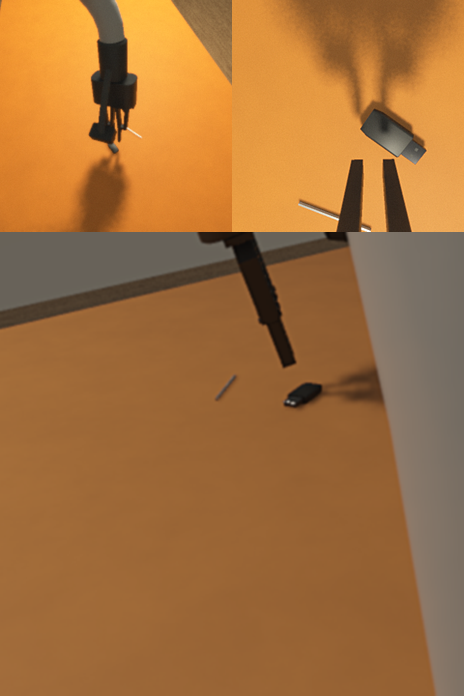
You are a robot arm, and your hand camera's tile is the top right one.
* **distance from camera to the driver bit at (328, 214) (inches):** 5.9
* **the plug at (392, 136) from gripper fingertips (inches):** 1.1
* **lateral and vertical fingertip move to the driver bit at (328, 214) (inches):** 1.3 to the left; 2.4 down
